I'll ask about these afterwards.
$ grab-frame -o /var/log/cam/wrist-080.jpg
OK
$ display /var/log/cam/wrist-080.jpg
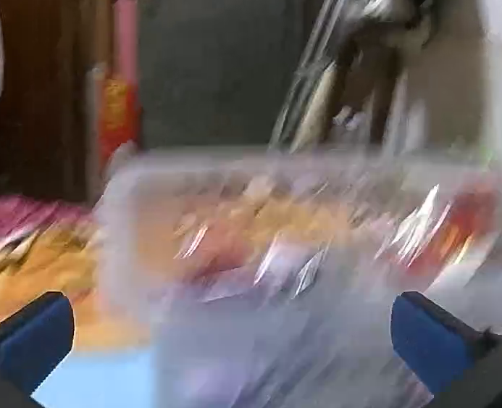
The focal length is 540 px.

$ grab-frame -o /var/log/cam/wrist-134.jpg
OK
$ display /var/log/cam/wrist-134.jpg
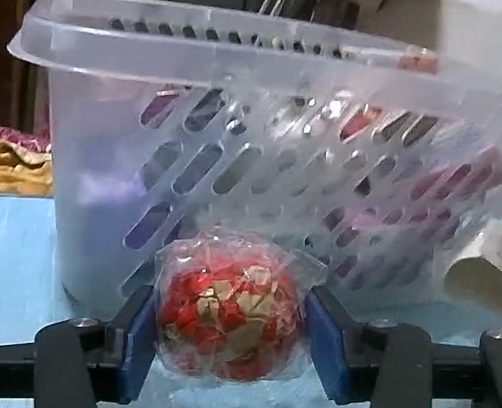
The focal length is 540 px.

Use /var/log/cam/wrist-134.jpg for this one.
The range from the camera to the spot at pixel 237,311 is 0.13 m.
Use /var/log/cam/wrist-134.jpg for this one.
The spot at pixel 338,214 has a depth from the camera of 0.24 m.
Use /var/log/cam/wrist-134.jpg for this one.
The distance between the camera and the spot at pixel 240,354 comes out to 0.13 m.
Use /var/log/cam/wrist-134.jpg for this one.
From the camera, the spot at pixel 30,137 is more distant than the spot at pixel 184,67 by 0.96 m.
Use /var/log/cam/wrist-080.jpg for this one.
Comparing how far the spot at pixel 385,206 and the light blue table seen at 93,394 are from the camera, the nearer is the light blue table seen at 93,394.
